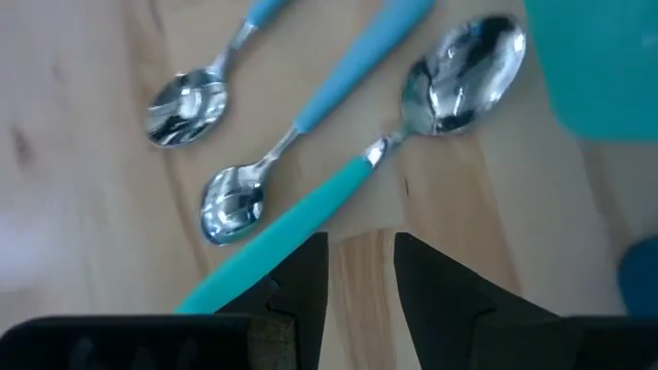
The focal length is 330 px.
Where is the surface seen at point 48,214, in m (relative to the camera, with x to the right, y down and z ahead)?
(-0.138, 0.013, 0.161)

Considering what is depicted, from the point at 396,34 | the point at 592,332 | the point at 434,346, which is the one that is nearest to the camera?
the point at 592,332

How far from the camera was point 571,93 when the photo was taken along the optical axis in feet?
0.473

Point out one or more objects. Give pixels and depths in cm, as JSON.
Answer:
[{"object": "teal-handled spoon", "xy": [339, 195], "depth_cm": 14.4}]

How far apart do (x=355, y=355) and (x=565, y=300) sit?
0.325ft

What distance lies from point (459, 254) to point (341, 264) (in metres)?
0.054

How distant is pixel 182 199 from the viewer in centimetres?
15.7

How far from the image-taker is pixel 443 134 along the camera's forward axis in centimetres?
14.7

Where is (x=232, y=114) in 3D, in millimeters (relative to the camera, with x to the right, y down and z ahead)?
(-46, -34, 154)

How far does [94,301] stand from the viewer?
16.1cm

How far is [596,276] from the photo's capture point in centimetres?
14.8

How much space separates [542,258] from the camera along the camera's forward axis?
0.490ft

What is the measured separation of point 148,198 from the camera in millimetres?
158

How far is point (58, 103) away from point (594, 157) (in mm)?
251

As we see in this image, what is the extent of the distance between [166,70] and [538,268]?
19.5 centimetres

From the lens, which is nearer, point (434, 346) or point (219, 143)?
point (434, 346)

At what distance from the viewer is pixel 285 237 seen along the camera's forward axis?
14.5 centimetres

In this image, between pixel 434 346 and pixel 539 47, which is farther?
pixel 539 47
